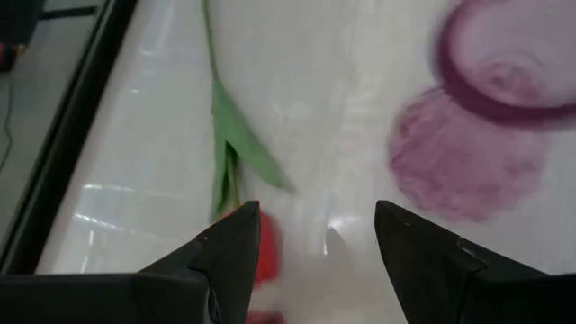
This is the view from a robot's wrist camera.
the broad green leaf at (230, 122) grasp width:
0.7 in
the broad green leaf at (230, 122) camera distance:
8.3 in
